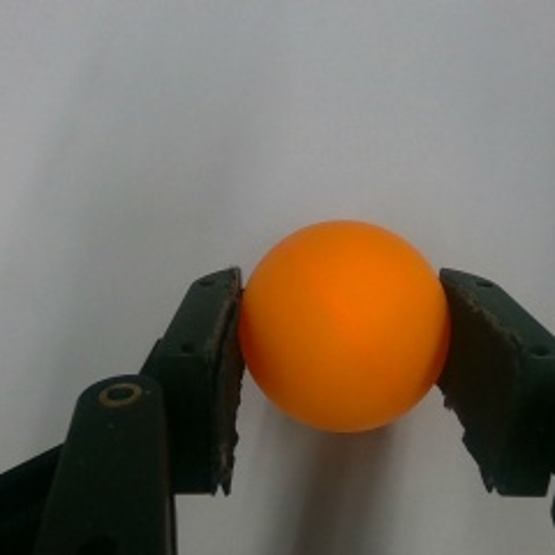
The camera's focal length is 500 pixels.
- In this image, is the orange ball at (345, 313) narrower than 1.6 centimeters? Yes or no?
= no
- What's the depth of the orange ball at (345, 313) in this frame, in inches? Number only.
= 2.9
